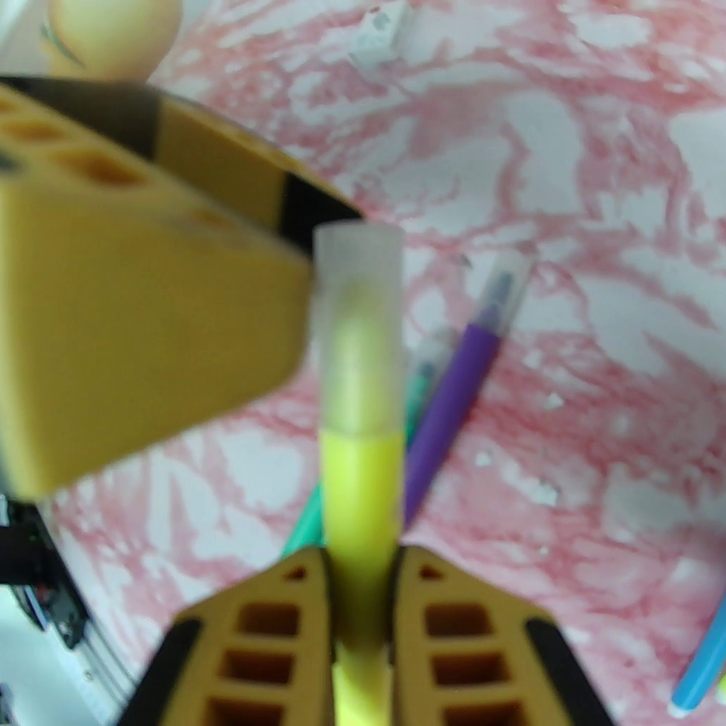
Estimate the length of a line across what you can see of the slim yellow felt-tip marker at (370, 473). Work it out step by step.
Actual size ≈ 1.4 cm
Edge pixels: (321, 474), (403, 473)
Size in the image = √((403 − 321)² + (474 − 473)²) = 82 px
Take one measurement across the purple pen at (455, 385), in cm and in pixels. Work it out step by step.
Actual size ≈ 1.6 cm
Edge pixels: (441, 379), (476, 396)
Size in the image = √((476 − 441)² + (396 − 379)²) = 39 px
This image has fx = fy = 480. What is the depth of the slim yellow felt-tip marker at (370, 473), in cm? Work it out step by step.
Depth = focal length × actual size ÷ size in the image = 480 × 1.4 ÷ 82 = 8.2 cm
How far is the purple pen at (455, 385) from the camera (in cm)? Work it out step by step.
Depth = focal length × actual size ÷ size in the image = 480 × 1.6 ÷ 39 = 19.7 cm
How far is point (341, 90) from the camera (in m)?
0.280
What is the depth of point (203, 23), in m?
0.443
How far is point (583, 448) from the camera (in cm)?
16.5
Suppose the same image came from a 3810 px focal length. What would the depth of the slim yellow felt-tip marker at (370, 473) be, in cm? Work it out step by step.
Depth = focal length × actual size ÷ size in the image = 3810 × 1.4 ÷ 82 = 65.0 cm
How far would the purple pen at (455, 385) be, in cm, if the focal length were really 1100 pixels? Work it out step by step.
Depth = focal length × actual size ÷ size in the image = 1100 × 1.6 ÷ 39 = 45.1 cm
